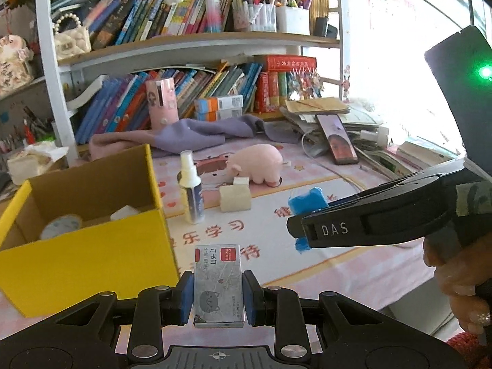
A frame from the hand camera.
Lengthwise, the pink plush pig comes in at around 104 millimetres.
The pink plush pig is roughly 73 millimetres across.
In this image, the depth of the yellow cardboard box is roughly 252 millimetres.
Comparing the small carton @ column 218, row 302 and the pink plush pig, the smaller distance from the camera belongs to the small carton.
